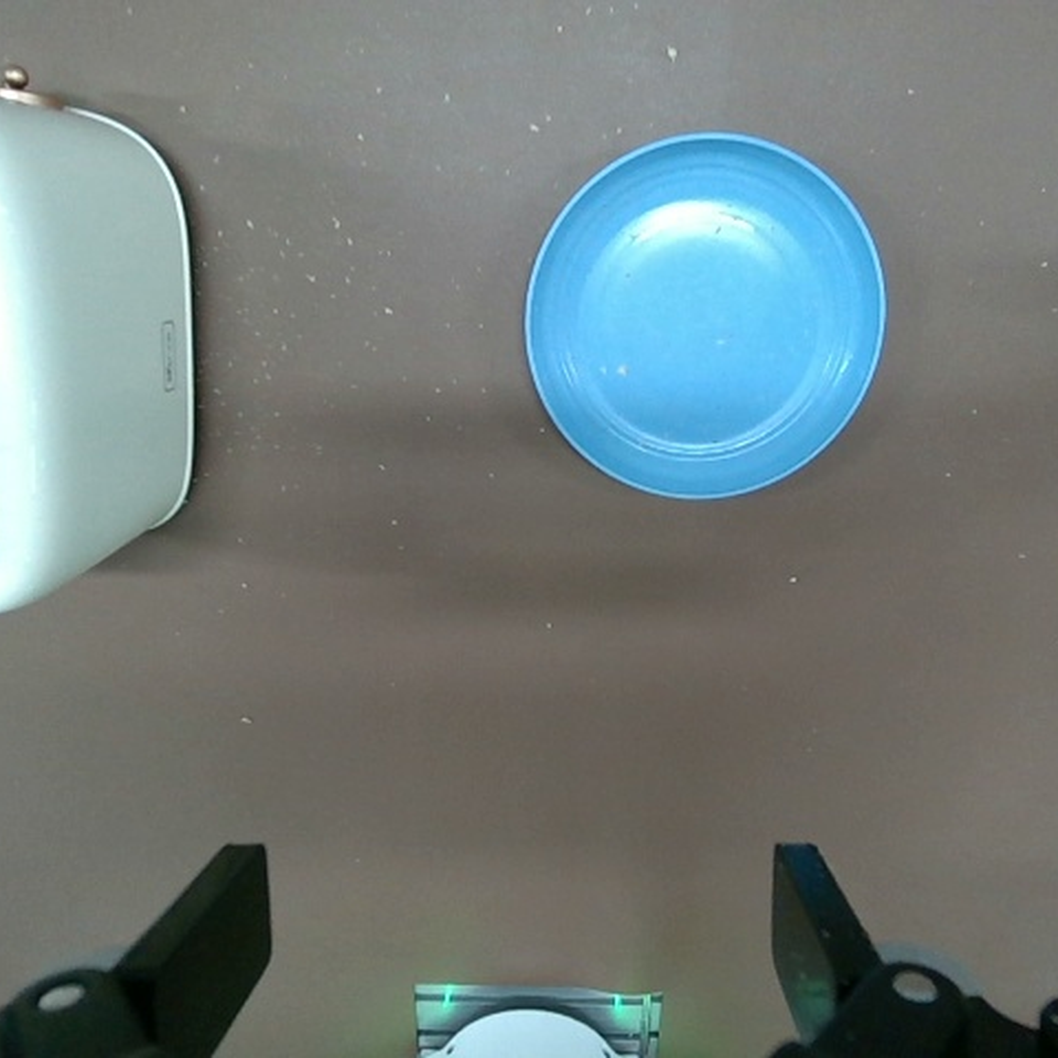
the blue plate width across (cm) = 19.8
farther from camera (the blue plate vs the toaster) = blue plate
